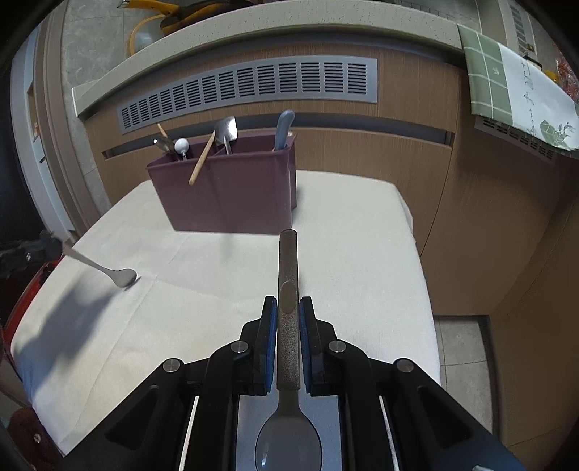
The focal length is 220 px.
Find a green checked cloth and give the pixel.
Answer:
[507, 83]

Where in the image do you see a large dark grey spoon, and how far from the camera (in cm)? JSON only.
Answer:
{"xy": [288, 275], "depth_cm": 13.9}

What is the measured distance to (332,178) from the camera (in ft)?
1.227

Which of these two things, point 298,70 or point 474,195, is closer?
point 298,70

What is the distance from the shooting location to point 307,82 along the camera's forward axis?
28.8cm

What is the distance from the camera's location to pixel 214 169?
0.219 m

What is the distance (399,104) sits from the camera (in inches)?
10.76

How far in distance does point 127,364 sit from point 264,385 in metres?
0.171

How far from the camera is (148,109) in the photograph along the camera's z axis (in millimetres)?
355

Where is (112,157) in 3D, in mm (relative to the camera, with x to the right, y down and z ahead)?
(-506, -258, 460)

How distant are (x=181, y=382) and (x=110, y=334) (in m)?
0.192

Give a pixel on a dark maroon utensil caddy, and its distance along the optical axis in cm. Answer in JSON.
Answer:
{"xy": [232, 192], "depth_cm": 23.7}

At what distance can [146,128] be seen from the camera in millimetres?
388

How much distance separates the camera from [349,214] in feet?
0.963

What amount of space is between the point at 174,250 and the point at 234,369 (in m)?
0.237

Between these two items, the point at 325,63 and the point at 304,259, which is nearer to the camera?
the point at 304,259

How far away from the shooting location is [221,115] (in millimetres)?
352

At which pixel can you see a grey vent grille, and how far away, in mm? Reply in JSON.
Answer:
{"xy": [250, 87], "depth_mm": 310}

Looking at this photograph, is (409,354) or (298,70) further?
(298,70)

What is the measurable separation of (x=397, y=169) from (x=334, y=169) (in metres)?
0.117

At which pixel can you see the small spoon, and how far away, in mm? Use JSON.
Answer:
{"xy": [125, 277], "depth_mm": 222}

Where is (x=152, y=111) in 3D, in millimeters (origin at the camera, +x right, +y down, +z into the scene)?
(-297, -298, 357)

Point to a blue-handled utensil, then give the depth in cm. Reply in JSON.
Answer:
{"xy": [284, 129], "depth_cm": 18.3}
